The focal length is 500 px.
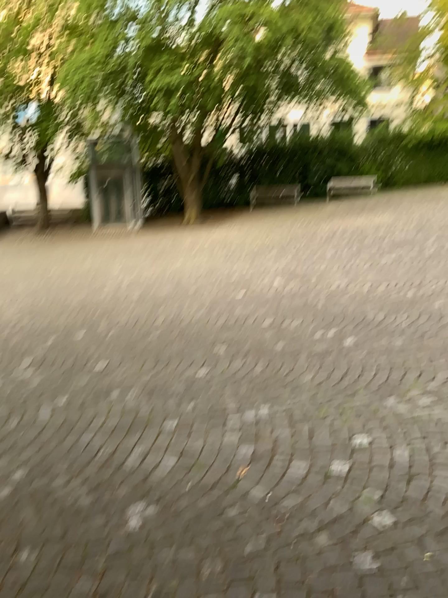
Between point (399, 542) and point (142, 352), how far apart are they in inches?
124

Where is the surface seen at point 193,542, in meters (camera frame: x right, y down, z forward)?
(-0.14, 1.12, 2.28)

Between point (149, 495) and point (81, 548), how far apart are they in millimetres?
434

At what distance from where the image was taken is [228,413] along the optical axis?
11.2 ft

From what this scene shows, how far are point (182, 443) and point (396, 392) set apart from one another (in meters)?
1.54

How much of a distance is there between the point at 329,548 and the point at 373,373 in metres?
1.89

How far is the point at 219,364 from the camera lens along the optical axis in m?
4.35

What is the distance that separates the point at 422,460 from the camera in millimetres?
2676

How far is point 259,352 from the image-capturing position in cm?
454

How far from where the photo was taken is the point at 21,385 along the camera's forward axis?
4.28m

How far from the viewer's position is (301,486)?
8.43 feet

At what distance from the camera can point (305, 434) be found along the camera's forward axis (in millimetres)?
3041

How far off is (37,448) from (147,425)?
2.32ft

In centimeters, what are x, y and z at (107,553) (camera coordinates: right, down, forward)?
(-53, 116, 226)

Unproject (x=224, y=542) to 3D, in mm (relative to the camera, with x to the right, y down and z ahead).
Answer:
(-4, 1111, 2260)

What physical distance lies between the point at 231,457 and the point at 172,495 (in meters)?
0.43

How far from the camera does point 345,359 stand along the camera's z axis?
4176 millimetres

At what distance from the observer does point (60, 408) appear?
3.73m
